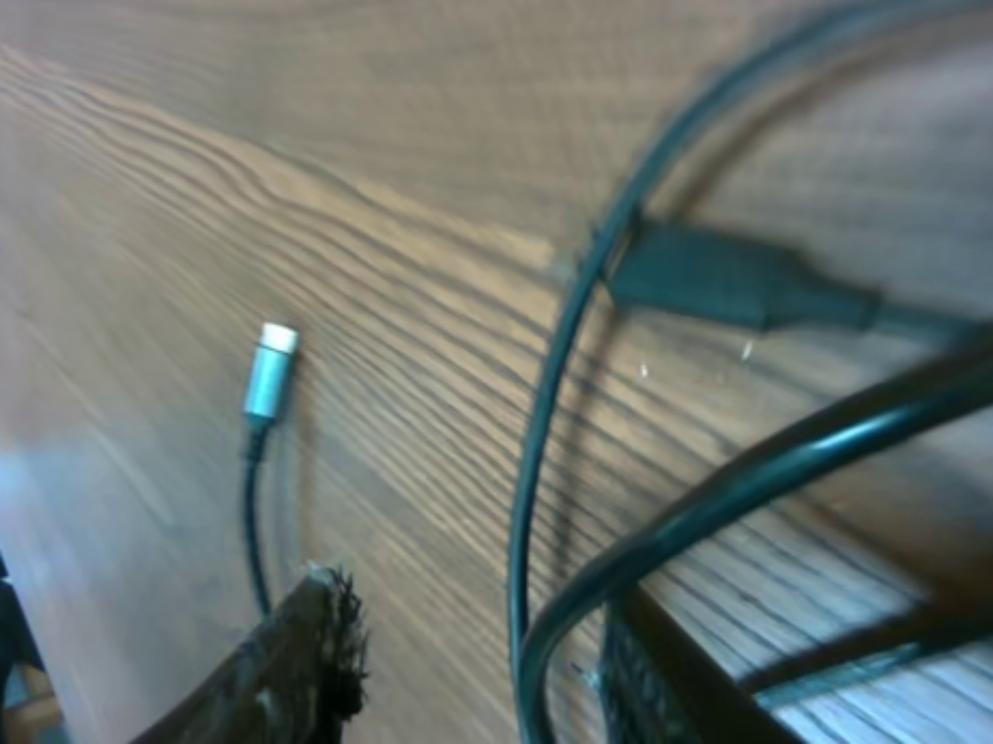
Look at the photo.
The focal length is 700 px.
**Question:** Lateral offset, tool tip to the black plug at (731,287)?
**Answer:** 1.5 in right.

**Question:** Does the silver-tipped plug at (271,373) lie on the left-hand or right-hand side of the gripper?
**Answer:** Left.

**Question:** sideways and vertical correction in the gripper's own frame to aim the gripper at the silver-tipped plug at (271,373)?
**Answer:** 2.7 in left; 0.9 in down.

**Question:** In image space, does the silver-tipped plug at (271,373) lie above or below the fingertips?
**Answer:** Above.

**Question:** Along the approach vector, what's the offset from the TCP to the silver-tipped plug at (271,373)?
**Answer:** About 4.7 in.

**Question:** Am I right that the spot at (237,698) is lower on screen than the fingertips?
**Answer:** Yes.

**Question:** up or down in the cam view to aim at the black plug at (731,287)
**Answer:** Up.

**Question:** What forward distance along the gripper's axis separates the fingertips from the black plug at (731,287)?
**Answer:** About 1.4 in.

